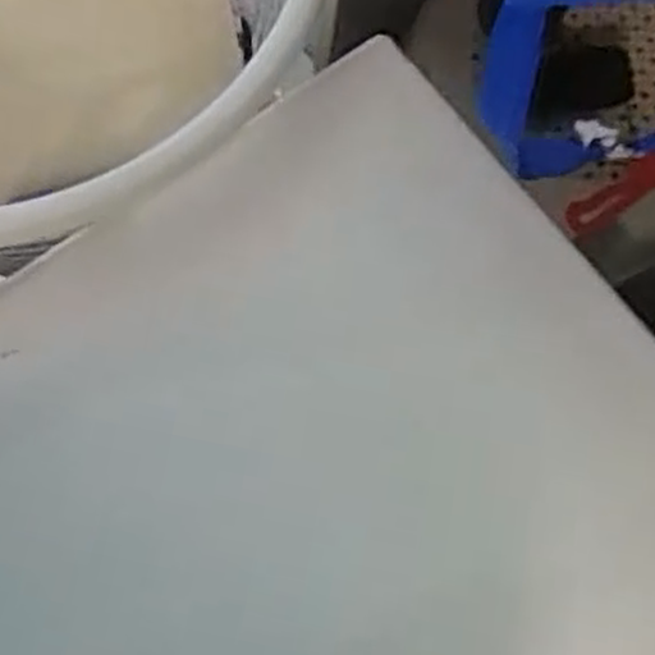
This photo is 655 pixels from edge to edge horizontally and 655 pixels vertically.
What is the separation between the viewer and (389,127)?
0.616 metres

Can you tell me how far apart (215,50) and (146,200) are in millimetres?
202

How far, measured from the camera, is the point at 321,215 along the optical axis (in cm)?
60.0

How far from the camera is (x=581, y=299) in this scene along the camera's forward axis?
58.6cm

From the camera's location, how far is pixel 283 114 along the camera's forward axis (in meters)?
0.611

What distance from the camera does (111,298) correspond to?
1.912ft

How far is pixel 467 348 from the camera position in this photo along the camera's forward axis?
589mm

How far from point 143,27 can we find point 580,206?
0.395 metres

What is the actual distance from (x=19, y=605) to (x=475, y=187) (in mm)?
371

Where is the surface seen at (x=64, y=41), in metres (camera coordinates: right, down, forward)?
(-0.194, -0.211, 0.712)

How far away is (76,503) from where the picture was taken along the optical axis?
1.932 ft

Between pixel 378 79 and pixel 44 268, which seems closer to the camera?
pixel 44 268

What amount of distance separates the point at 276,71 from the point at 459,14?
12.77 inches

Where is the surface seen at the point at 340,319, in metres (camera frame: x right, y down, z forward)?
(0.008, -0.005, 0.595)

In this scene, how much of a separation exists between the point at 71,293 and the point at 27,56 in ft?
0.765

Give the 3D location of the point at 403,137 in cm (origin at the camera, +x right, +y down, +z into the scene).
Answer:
(4.8, -11.9, 61.4)

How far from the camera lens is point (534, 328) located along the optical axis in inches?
23.10

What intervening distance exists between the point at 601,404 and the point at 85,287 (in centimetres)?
31.0

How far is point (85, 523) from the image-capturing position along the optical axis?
58.9 cm
